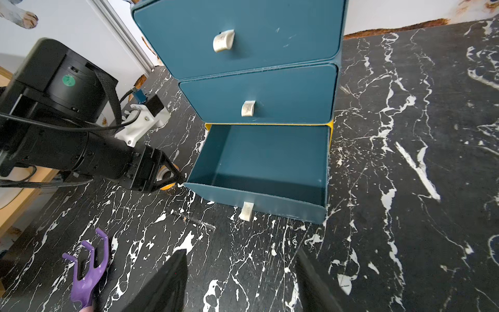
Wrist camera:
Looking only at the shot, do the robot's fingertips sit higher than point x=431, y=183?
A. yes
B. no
B
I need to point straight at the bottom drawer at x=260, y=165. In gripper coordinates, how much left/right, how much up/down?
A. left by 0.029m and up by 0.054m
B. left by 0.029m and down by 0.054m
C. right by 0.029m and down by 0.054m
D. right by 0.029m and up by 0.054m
C
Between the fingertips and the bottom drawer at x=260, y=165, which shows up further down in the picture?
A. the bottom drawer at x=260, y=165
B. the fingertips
B
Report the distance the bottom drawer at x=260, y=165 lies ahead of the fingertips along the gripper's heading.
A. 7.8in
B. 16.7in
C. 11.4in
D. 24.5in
A
